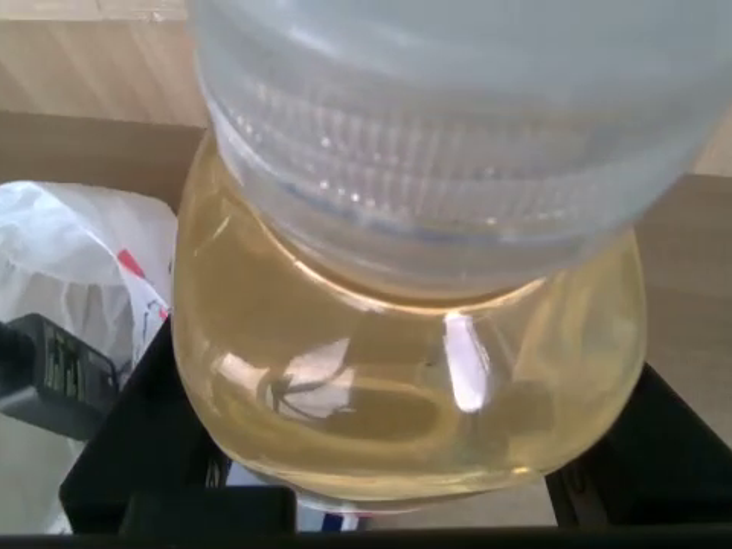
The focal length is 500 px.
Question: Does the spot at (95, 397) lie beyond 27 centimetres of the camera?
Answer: Yes.

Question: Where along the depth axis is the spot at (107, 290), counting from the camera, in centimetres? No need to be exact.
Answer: 44 centimetres.

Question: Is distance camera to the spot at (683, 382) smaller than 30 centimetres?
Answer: No.

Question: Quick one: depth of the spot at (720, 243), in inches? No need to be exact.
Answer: 16 inches.

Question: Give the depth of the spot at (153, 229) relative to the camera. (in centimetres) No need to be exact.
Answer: 36 centimetres.

